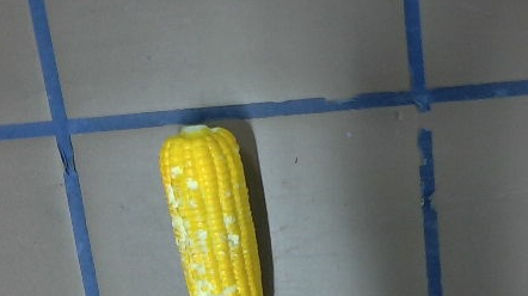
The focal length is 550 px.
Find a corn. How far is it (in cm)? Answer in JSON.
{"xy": [200, 159], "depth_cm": 32.1}
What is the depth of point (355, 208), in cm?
37.9
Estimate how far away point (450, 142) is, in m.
0.370
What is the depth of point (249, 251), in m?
0.347
